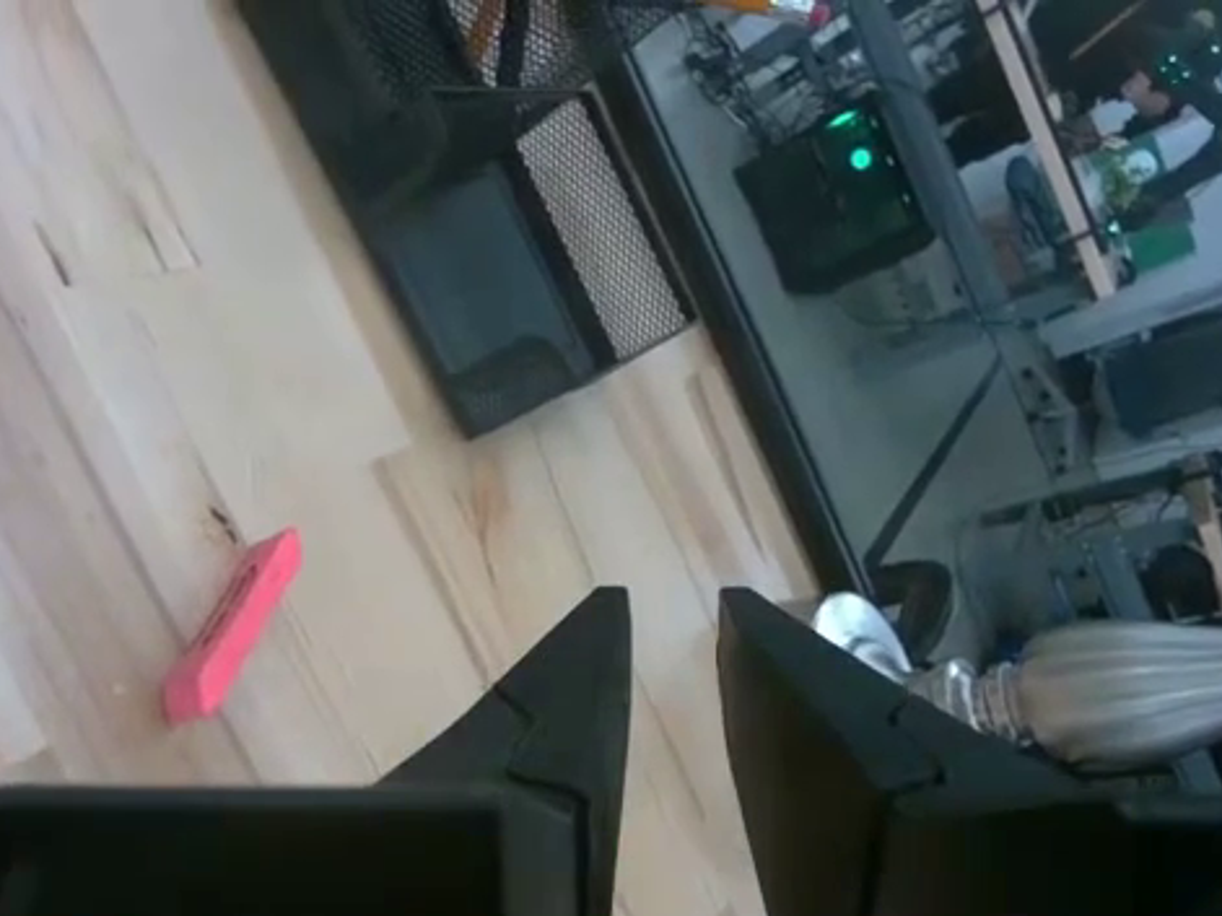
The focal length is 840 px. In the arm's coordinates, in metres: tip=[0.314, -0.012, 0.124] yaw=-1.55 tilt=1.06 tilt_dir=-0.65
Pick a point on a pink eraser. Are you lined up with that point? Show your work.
Pink eraser: at (203, 675)
Going straight down, the gripper lands at: (220, 696)
Offset right in the picture ≈ -0.004 m
Offset up in the picture ≈ 0.004 m
Picture right, in the arm's axes = (cos(yaw), sin(yaw)) = (cos(-1.55), sin(-1.55)) = (0.021, -1.000)
Picture up, in the arm's axes = (-sin(yaw), cos(yaw)) = (1.000, 0.021)
Move = offset right × picture right + offset up × picture up = -0.004 × (0.021, -1.000) + 0.004 × (1.000, 0.021) = (0.004, 0.004) m
Target = tip + move = (0.314, -0.012) + (0.004, 0.004) = (0.318, -0.008) m
Length of the move = √(0.004² + 0.004²) = 0.006 m
Lined up (within 0.02 m)? 0.006 < 0.02, so yes
